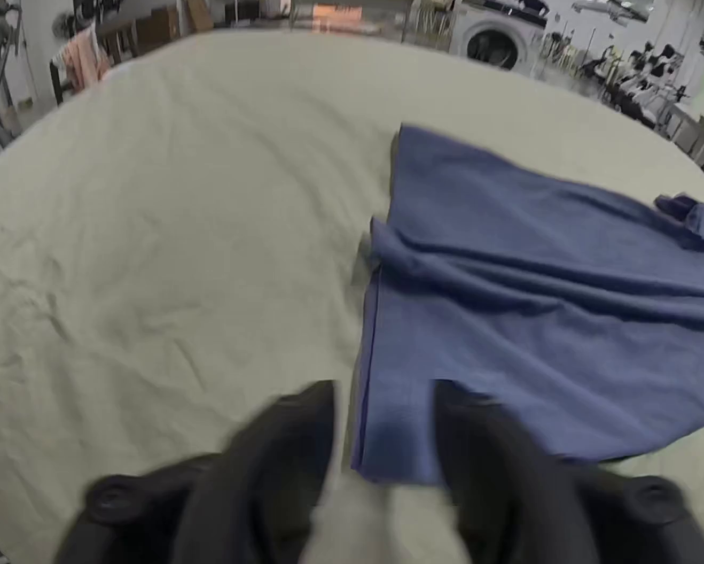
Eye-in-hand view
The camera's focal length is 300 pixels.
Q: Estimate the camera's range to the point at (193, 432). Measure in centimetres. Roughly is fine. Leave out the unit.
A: 13
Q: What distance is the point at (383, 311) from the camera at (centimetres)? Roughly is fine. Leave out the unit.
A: 18
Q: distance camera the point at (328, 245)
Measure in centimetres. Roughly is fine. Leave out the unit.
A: 21
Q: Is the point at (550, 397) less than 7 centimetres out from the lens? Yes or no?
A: No
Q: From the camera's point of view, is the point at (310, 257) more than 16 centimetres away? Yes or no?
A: Yes
